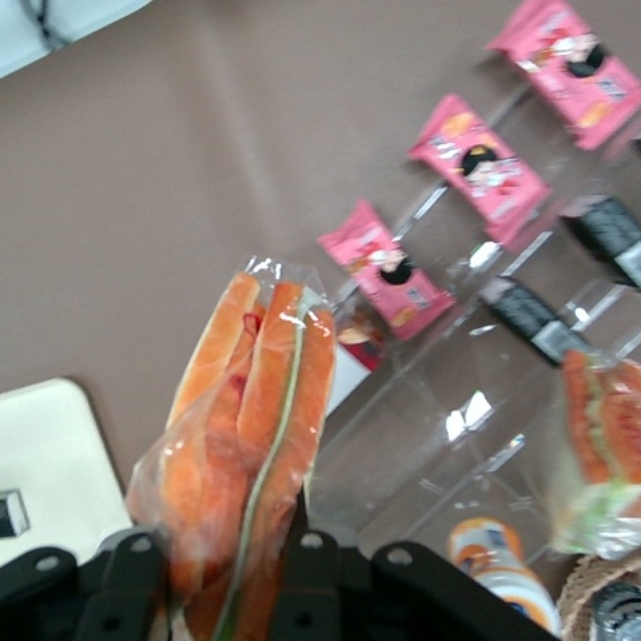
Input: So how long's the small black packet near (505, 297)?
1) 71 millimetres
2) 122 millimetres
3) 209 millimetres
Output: 1
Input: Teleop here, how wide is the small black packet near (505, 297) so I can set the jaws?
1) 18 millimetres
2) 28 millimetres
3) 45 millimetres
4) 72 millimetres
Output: 2
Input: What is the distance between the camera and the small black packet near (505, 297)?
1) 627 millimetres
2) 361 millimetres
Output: 2
